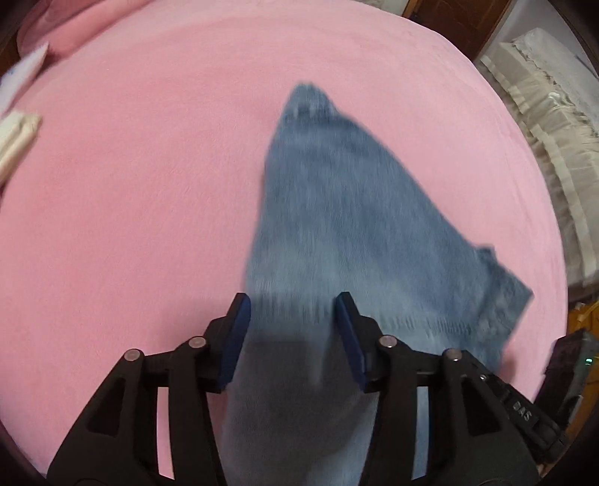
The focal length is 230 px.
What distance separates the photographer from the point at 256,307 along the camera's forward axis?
0.431ft

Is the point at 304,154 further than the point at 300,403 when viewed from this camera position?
Yes

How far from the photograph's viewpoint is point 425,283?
15.1cm

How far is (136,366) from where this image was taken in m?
0.059

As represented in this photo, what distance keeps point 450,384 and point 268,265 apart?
119 millimetres

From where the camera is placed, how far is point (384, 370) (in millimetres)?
67

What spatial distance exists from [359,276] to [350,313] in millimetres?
44

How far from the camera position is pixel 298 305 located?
13.2 cm

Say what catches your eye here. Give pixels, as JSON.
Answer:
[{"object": "pink bed", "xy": [131, 187]}]

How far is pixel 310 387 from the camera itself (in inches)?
4.54

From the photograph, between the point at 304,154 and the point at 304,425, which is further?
the point at 304,154

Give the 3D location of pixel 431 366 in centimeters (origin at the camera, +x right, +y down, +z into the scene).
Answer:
(5.0, 4.8, 6.6)

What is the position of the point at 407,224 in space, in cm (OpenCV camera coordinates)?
(8.8, -1.2, 16.6)

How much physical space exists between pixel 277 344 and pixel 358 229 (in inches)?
3.65

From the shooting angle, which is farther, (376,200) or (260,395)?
(376,200)

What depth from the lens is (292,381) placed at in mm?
116

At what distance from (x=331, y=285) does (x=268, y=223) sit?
0.197 ft

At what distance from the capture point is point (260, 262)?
0.477 feet
